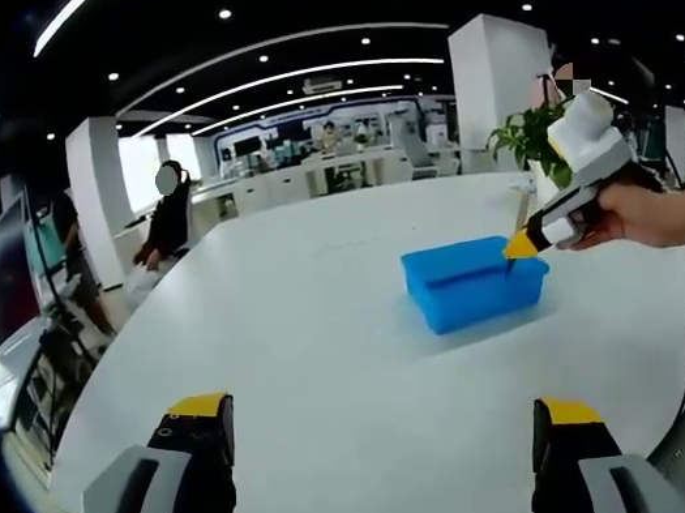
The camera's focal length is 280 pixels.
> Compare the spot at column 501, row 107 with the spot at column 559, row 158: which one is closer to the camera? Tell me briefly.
Closer: the spot at column 559, row 158
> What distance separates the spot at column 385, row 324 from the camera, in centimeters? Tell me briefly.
Roughly 33.3 cm from the viewpoint.
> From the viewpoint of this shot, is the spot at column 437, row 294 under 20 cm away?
nope
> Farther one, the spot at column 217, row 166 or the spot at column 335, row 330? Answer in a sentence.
The spot at column 217, row 166 is deeper.
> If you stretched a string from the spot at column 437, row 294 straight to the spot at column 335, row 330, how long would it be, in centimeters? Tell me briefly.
Just about 14.7 cm.
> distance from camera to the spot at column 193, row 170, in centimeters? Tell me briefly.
Maybe 509.1 cm.
